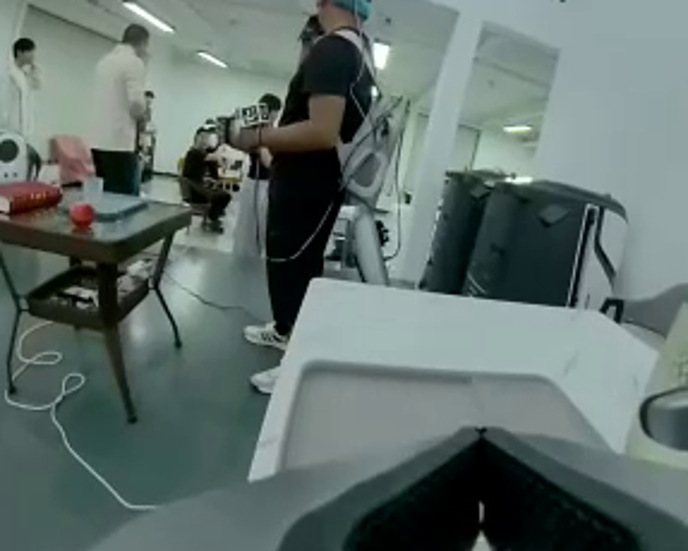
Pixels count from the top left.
Input: How far away from the viewer does the spot at pixel (264, 77) sit (feet)? Number only.
Output: 17.8
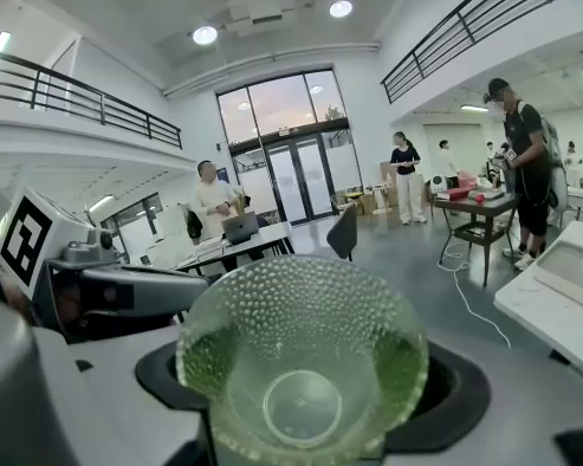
Input: How far away from the viewer does the spot at pixel (203, 134) sit (feet)? Number only.
Output: 14.5
